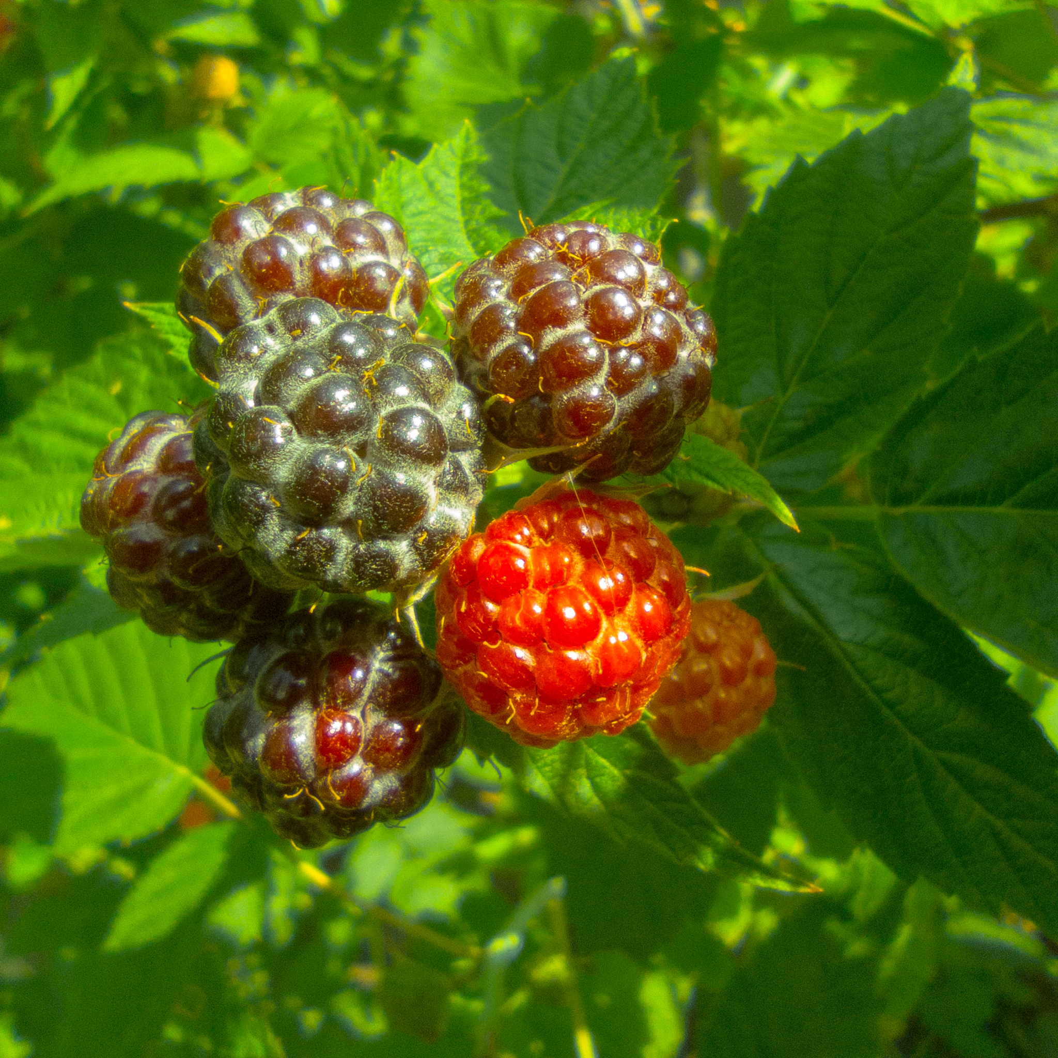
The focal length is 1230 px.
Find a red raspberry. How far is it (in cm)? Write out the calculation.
Pixel: (562, 616)
Opposite edges: (469, 704), (657, 529)
Size in pixels = √((657 - 469)² + (704 - 529)²) = 257 px
True size ≈ 1.1 cm
Distance = focal length × true size / size in pixels = 1230 × 1.1 / 257 = 5.3 cm
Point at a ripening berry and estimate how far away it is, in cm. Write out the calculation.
Pixel: (583, 350)
Opposite edges: (481, 259), (682, 437)
Size in pixels = √((682 - 481)² + (437 - 259)²) = 268 px
True size ≈ 1.2 cm
Distance = focal length × true size / size in pixels = 1230 × 1.2 / 268 = 5.5 cm
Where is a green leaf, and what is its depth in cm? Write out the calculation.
Pixel: (845, 292)
Opposite edges: (763, 470), (947, 89)
Size in pixels = √((947 - 763)² + (470 - 89)²) = 423 px
True size ≈ 2.3 cm
Distance = focal length × true size / size in pixels = 1230 × 2.3 / 423 = 6.7 cm
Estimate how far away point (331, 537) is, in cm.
5.0
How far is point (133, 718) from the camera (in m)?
0.098
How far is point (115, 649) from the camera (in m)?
0.098
